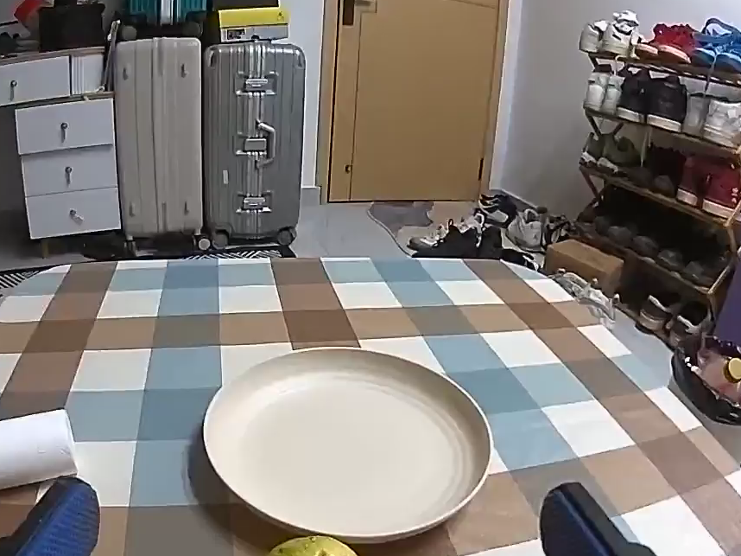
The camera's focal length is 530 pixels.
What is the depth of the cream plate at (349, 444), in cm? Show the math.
True size ~ 22.6 cm
Edge pixels: (206, 413), (486, 473)
Size in pixels = sqrt((486 - 206)**2 + (473 - 413)**2) = 286 px
Depth = focal length * true size / size in pixels = 530 * 22.6 / 286 = 41.9 cm
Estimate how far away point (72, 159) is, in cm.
181.3
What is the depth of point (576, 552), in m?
0.088
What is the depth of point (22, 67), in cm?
159.3
